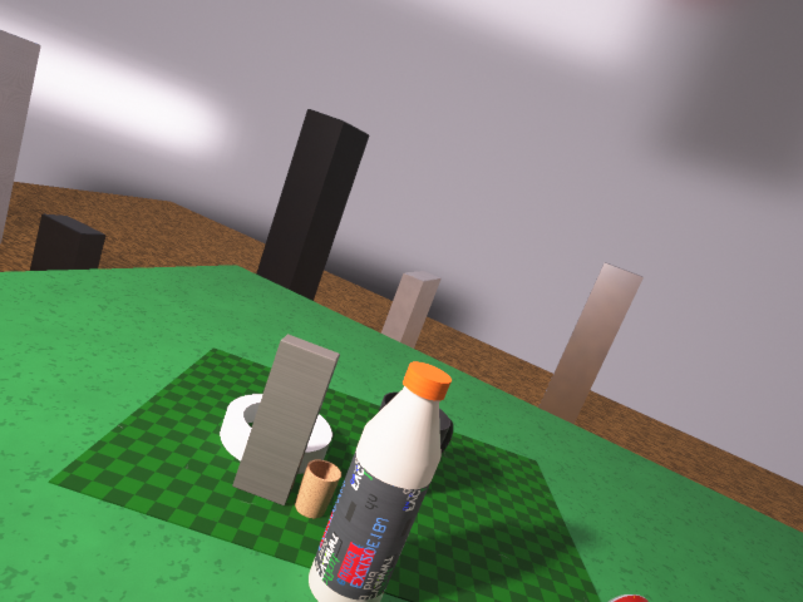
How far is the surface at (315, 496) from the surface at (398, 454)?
139 mm
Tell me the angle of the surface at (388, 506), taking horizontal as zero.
90 deg
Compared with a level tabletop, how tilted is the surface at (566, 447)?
0 deg
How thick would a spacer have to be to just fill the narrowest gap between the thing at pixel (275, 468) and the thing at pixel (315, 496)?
6 mm
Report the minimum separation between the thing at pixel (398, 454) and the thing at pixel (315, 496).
41 mm
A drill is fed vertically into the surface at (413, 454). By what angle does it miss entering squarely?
67 deg
